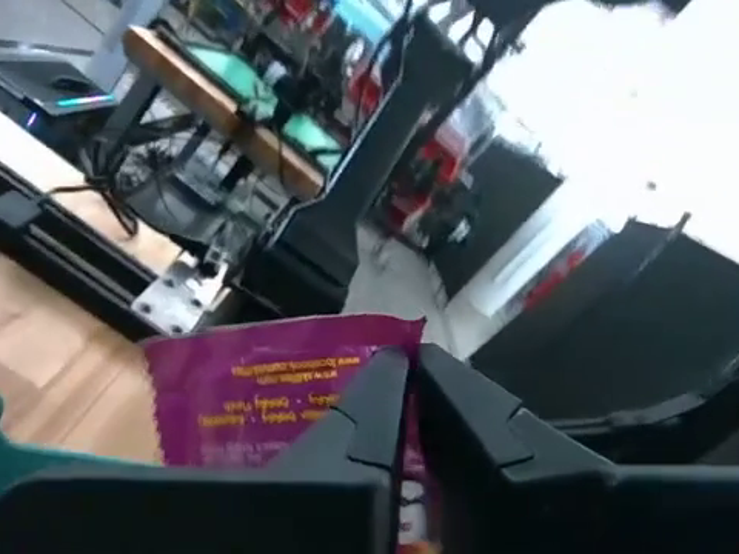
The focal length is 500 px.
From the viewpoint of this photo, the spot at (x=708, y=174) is 3.86 m away.
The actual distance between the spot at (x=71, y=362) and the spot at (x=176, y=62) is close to 1.27 m.
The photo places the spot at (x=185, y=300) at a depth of 0.45 m.
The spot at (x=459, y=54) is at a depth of 0.47 m.
